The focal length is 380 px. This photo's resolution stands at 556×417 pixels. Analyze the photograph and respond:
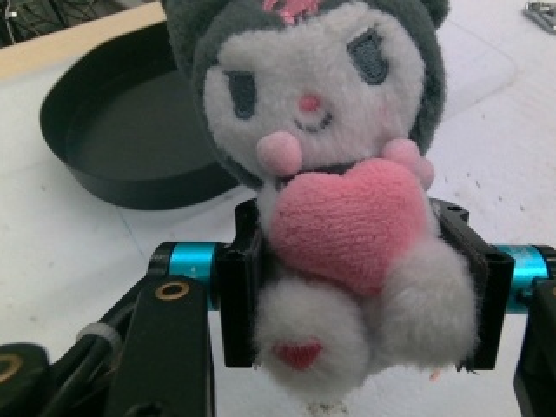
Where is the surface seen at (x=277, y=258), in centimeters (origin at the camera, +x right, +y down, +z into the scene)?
(0.0, 0.8, 6.4)

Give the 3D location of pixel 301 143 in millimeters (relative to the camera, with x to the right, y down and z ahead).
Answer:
(4, -12, 68)

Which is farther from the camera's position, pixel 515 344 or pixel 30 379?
pixel 515 344

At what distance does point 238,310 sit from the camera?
7.5 centimetres

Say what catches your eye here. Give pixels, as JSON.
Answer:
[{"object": "plush toy", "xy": [325, 174]}]

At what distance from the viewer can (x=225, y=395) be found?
181 mm

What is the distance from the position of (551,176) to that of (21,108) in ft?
1.282

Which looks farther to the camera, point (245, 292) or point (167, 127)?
point (167, 127)

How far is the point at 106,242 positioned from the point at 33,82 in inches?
7.07

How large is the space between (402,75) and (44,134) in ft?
0.801

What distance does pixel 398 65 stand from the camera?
66 millimetres

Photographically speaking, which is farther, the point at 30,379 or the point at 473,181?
the point at 473,181

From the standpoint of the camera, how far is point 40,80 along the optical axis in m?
0.323

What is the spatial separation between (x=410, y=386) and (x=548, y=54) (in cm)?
31.6

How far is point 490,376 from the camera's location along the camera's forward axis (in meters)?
0.176

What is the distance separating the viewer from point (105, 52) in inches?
11.49

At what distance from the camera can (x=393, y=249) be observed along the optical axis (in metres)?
0.055

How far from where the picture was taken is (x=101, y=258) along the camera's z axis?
0.746 feet
